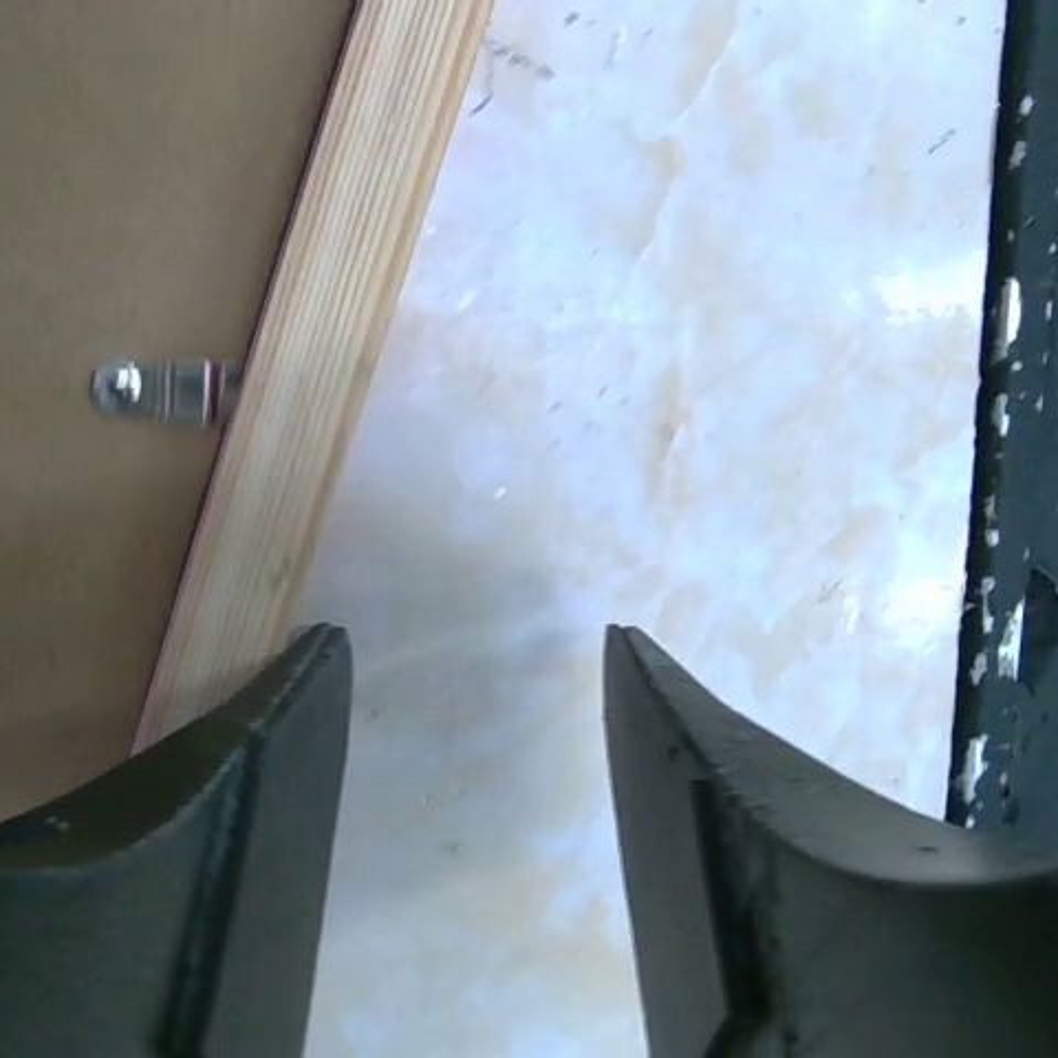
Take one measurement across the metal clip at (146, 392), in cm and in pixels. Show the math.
Actual span ≈ 2.0 cm
Edge pixels: (91, 391), (236, 395)
Span in the image = √((236 − 91)² + (395 − 391)²) = 145 px
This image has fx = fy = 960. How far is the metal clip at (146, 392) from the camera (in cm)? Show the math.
Distance = focal length × actual span / span in the image = 960 × 2.0 / 145 = 13.2 cm
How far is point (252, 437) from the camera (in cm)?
13.3
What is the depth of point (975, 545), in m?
0.184
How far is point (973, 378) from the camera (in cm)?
17.4
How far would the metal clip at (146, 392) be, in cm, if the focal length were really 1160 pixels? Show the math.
Distance = focal length × actual span / span in the image = 1160 × 2.0 / 145 = 16.0 cm
